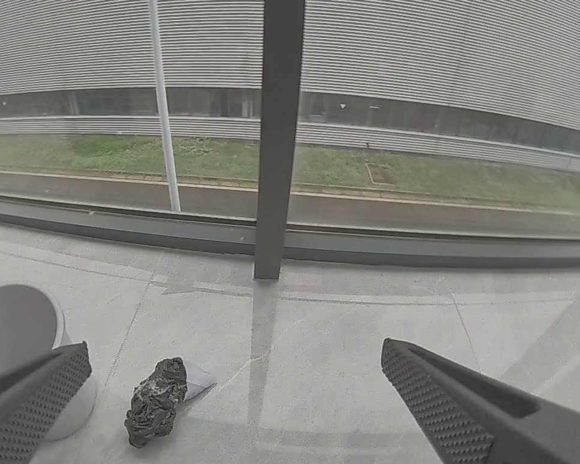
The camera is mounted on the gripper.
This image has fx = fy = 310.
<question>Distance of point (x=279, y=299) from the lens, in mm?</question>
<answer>760</answer>
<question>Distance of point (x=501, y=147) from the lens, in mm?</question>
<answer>738</answer>
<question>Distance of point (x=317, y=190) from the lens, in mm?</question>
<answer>818</answer>
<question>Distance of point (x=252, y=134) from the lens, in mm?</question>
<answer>722</answer>
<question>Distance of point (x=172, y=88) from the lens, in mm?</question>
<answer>635</answer>
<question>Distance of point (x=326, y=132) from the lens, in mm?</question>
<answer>716</answer>
